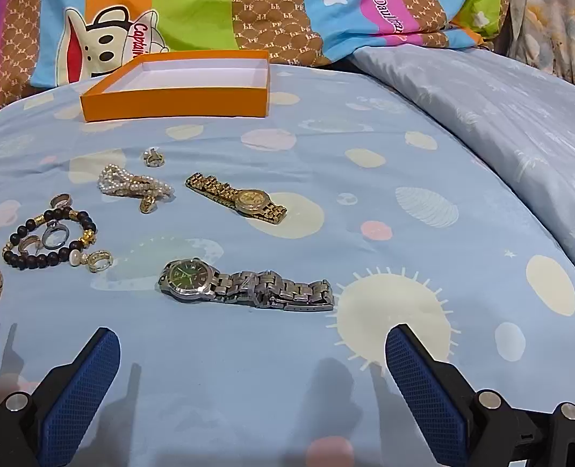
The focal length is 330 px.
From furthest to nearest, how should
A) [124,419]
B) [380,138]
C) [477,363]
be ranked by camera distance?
1. [380,138]
2. [477,363]
3. [124,419]

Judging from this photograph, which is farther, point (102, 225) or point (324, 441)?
point (102, 225)

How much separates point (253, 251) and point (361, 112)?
25.0cm

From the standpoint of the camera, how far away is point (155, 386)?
12.2 cm

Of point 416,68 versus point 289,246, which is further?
point 416,68

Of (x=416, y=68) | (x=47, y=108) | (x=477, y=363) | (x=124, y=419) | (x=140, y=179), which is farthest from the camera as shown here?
(x=416, y=68)

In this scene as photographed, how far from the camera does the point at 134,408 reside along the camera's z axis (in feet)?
0.37

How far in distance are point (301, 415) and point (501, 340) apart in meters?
0.12

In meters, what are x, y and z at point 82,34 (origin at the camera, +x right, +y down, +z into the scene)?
(-0.348, -0.357, 0.425)

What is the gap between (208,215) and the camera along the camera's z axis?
0.20m

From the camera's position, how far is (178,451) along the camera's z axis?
4.07 inches

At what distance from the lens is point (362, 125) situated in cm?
32.6

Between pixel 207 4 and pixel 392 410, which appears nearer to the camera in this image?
pixel 392 410

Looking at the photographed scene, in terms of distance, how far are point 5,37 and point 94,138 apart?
0.52 m

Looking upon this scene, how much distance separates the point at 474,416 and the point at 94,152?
1.034 ft

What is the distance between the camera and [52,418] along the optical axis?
5.4 centimetres

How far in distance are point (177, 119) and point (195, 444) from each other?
0.29 m

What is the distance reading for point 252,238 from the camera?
0.626 feet

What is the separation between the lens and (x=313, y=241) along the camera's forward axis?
0.19 meters

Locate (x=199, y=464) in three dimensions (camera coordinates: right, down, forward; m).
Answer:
(-0.031, 0.088, 0.101)

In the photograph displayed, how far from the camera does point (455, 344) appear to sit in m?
0.15

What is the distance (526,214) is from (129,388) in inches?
12.30

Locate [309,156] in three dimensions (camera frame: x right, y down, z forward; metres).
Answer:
(0.019, -0.063, 0.266)
